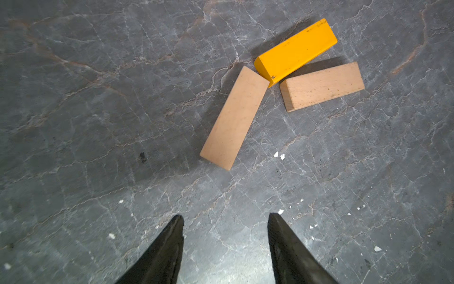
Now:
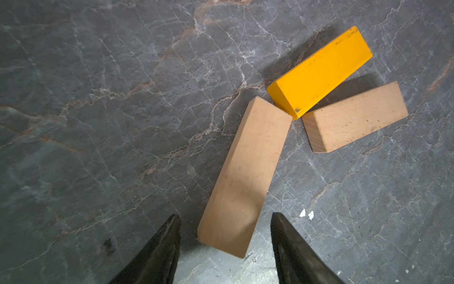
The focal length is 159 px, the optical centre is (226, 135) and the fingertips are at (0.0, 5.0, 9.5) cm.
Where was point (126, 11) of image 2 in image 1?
[157, 5]
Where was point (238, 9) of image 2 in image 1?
[235, 5]
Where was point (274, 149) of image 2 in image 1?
[254, 102]
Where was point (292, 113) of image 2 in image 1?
[269, 79]
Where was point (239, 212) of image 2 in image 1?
[226, 141]
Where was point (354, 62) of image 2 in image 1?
[321, 45]
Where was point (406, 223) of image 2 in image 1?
[360, 173]
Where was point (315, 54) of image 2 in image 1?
[290, 38]
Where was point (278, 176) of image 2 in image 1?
[259, 126]
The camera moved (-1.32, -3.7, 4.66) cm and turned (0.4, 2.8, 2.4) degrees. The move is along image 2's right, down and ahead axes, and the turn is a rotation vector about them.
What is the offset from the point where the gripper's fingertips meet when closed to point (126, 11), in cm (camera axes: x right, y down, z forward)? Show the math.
In image 1: (157, 5)
Lens distortion: small
With the camera's turn undone = (157, 5) rotated by (-0.4, -2.8, -2.4) degrees = (142, 7)
Parallax in x = 142 - 126 = 16 px
Pixels from centre = 142 - 226 = -84 px
Depth = (focal length * move right - pixels from centre * move ahead) / parallax = (159 * (-1.32) - (-84) * 4.66) / 16 = (-209.88 - (-391.44)) / 16 = 181.56 / 16 = 11.3 cm
Right of the camera: about -7.1 cm
Down from the camera: about -8.3 cm
From the fingertips = (right, down, depth) - fingertips = (-7.1, -8.3, 11.3) - (0.0, 5.0, 9.5) = (-7.1, -13.3, 1.8) cm
Is that point where the fingertips would close? no
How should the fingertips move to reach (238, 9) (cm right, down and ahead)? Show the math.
In image 1: (235, 5)
Lens distortion: small
With the camera's turn undone = (235, 5) rotated by (-0.4, -2.8, -2.4) degrees = (222, 7)
Parallax in x = 222 - 238 = -16 px
Pixels from centre = 222 - 226 = -4 px
Depth = (focal length * move right - pixels from centre * move ahead) / parallax = (159 * (-1.32) - (-4) * 4.66) / (-16) = (-209.88 - (-18.64)) / (-16) = -191.24 / (-16) = 12.0 cm
Right of the camera: about 0.9 cm
Down from the camera: about -9.0 cm
From the fingertips = (right, down, depth) - fingertips = (0.9, -9.0, 12.0) - (0.0, 5.0, 9.5) = (0.9, -14.0, 2.5) cm
Is that point where the fingertips would close? no
